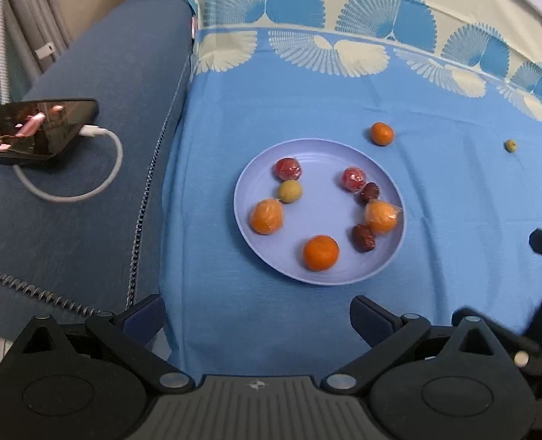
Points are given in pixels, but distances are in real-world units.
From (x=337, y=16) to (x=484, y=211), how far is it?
0.511 meters

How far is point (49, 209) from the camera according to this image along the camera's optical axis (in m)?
0.165

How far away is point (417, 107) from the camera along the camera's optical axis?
1.507 ft

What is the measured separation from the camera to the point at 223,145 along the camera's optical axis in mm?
390

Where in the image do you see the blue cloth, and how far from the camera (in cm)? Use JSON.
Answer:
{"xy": [459, 203], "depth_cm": 35.0}

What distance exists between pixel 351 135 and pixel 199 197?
0.819 feet

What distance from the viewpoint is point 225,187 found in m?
0.350

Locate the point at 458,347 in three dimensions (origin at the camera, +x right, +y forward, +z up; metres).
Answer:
(0.057, 0.066, -0.038)

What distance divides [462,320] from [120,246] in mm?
254

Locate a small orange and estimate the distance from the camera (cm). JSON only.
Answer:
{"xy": [382, 133], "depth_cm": 39.7}

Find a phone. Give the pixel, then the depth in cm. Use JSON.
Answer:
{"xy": [35, 130], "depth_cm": 17.4}

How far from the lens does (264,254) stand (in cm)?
29.9

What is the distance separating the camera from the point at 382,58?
53.9 cm

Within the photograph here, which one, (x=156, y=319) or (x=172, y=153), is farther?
(x=172, y=153)

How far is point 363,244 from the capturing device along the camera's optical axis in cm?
30.2

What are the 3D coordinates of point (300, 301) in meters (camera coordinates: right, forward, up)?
(0.030, 0.281, -0.083)

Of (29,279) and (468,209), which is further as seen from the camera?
(468,209)

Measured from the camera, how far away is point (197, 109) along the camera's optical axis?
16.65 inches

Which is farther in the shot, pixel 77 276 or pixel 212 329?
pixel 212 329

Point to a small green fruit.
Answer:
[511, 146]

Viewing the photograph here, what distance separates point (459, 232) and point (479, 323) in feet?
1.013

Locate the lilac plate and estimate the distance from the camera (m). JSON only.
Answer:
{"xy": [245, 188], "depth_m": 0.333}
